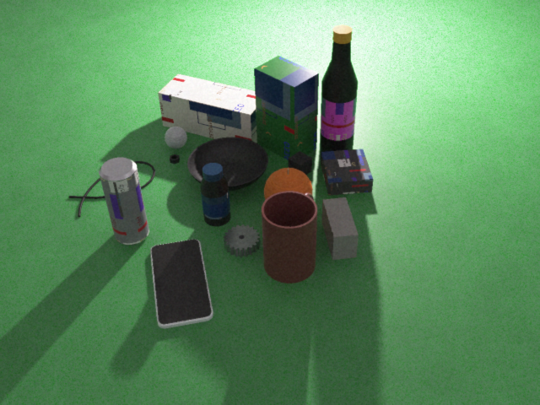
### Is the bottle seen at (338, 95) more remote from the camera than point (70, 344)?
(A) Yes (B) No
A

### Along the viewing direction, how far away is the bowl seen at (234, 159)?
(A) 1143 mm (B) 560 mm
A

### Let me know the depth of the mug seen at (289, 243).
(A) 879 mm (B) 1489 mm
A

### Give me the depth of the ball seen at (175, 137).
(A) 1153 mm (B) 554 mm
A

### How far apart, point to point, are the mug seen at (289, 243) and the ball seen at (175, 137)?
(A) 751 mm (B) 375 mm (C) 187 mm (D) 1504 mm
B

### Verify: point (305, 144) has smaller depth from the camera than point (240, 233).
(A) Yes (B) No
B

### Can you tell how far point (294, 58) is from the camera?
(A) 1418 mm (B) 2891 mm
A

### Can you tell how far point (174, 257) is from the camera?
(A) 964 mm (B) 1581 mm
A

